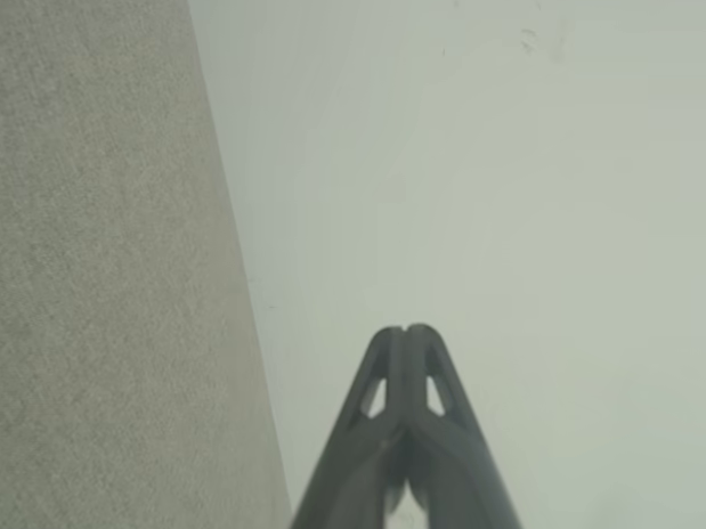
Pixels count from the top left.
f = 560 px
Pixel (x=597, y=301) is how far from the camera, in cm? 64.8
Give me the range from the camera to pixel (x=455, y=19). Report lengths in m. 0.527
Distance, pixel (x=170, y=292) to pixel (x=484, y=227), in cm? 40.1
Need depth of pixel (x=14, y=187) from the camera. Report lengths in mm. 203
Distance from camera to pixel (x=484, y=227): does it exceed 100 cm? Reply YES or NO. NO
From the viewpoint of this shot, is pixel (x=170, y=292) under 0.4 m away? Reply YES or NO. YES
